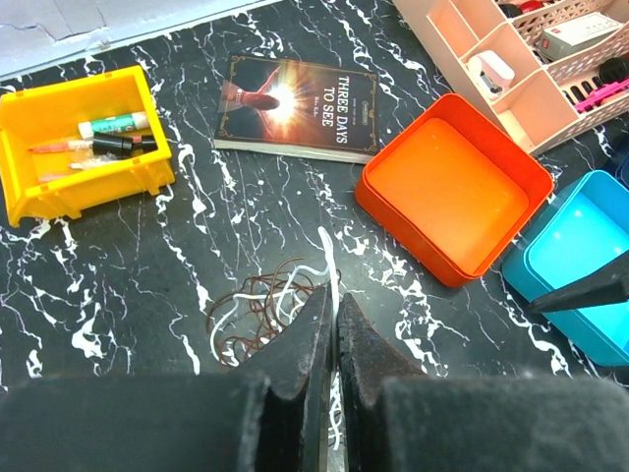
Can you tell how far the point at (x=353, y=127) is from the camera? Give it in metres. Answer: 0.559 metres
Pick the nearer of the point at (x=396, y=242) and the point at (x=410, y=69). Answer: the point at (x=396, y=242)
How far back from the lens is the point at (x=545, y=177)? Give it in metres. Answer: 0.517 metres
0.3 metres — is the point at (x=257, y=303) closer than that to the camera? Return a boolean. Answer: false
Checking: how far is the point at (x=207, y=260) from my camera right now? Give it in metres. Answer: 0.499 metres
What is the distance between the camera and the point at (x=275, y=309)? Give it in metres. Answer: 0.488 metres
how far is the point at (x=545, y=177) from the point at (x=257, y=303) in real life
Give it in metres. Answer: 0.388 metres
